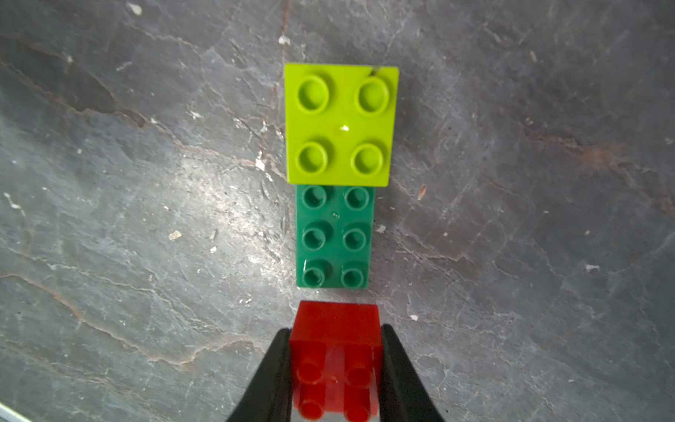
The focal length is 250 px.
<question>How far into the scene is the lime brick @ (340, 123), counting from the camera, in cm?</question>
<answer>Approx. 7.2 cm</answer>
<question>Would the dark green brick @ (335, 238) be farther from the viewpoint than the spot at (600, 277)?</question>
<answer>No</answer>
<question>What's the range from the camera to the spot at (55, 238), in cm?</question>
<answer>Approx. 11.9 cm</answer>
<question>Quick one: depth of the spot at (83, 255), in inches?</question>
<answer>Approx. 4.8 in</answer>
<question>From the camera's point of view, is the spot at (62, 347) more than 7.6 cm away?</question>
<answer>Yes</answer>
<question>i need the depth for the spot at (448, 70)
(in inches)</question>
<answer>Approx. 4.1 in</answer>
